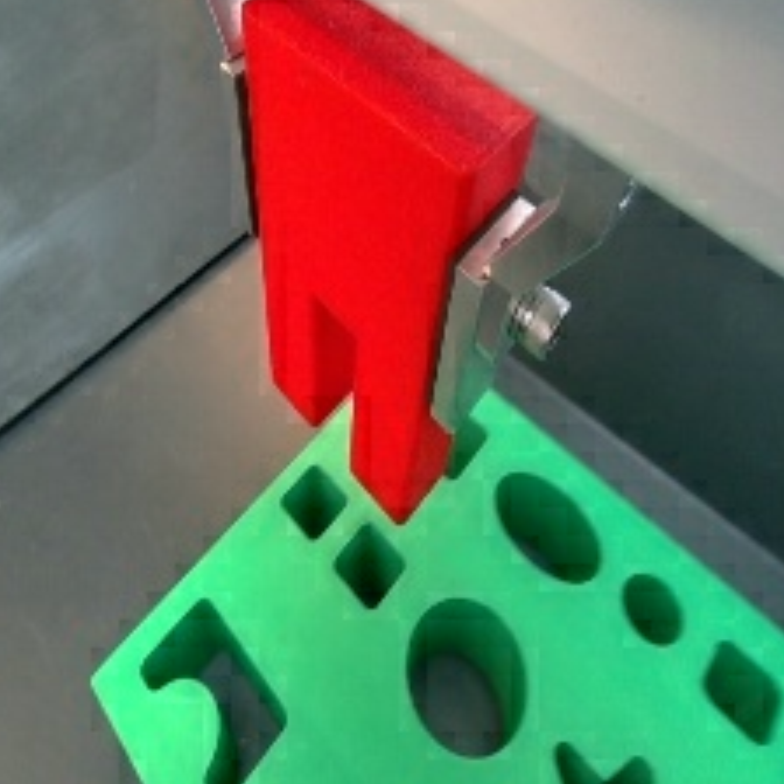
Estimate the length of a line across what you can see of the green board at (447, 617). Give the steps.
Actual span ≈ 28.2 cm
Opposite edges: (148, 617), (761, 617)
Span in the image = 761 - 148 = 613 px
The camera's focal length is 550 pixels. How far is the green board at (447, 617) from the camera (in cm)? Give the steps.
Distance from the camera = focal length · actual span / span in the image = 550 · 28.2 / 613 = 25.3 cm
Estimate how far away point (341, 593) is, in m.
0.26
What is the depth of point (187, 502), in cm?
34.6
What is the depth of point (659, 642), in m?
0.26
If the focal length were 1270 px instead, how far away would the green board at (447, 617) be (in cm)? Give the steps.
Distance from the camera = focal length · actual span / span in the image = 1270 · 28.2 / 613 = 58.4 cm
